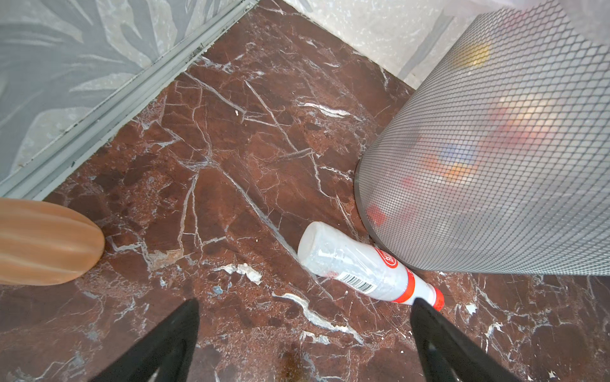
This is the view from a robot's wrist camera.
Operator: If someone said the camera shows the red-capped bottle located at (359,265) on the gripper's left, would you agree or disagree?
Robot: Disagree
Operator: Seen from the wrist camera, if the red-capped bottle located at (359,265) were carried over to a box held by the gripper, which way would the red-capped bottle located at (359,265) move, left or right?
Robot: Left
